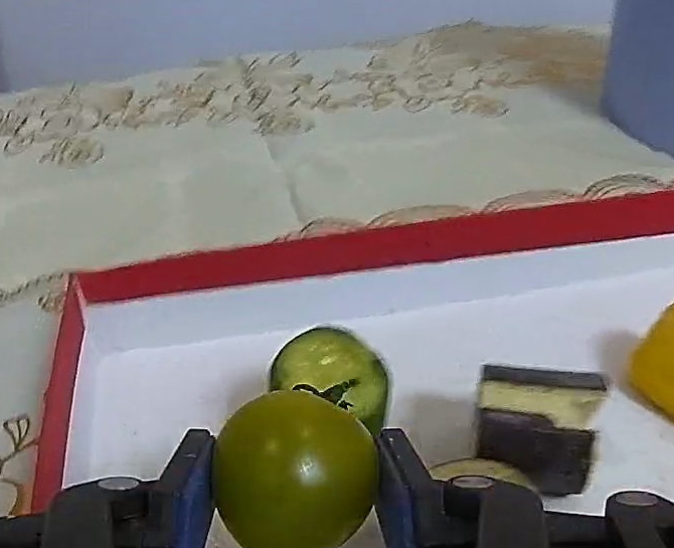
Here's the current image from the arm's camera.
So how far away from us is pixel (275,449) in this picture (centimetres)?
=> 13.4 centimetres
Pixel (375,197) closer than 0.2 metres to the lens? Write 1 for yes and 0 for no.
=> 0
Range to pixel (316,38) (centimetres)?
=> 106.0 centimetres
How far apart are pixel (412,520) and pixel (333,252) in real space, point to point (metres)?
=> 0.167 metres
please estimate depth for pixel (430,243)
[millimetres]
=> 272 millimetres
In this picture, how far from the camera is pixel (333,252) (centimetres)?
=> 26.7 centimetres
